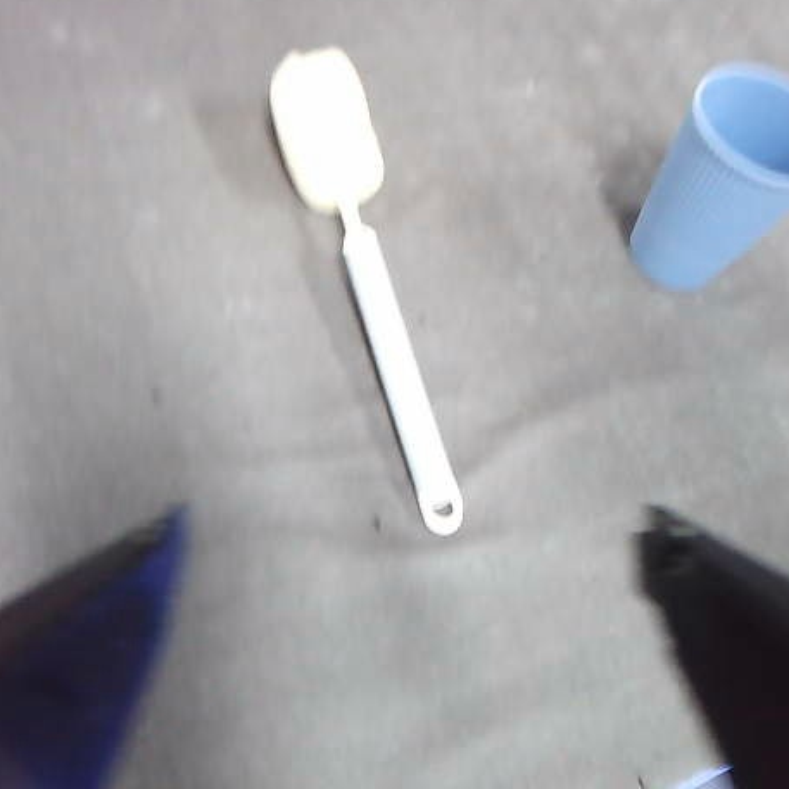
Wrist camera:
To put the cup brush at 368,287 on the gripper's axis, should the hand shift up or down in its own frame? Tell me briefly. It's down.
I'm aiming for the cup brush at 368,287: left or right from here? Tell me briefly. I'd say left.
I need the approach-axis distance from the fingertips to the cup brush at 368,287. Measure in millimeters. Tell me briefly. 289 mm forward.
